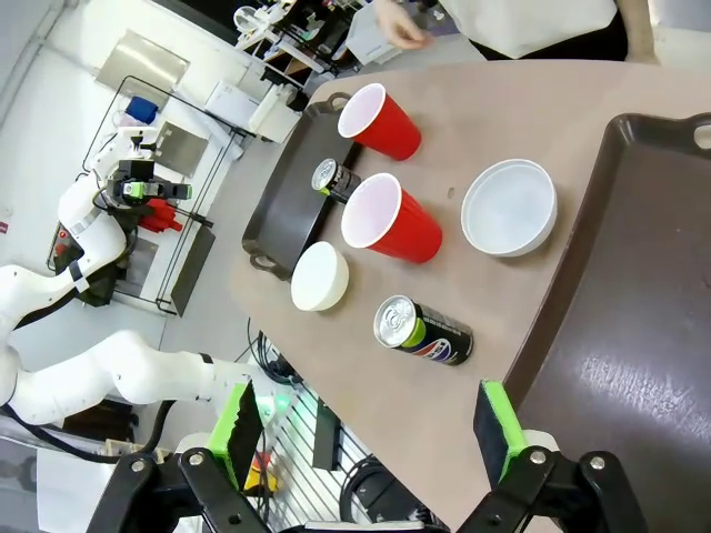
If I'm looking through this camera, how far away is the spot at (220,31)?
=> roughly 352.5 centimeters
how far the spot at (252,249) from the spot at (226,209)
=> roughly 286.1 centimeters
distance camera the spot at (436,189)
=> roughly 55.9 centimeters
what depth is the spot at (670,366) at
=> roughly 27.5 centimeters
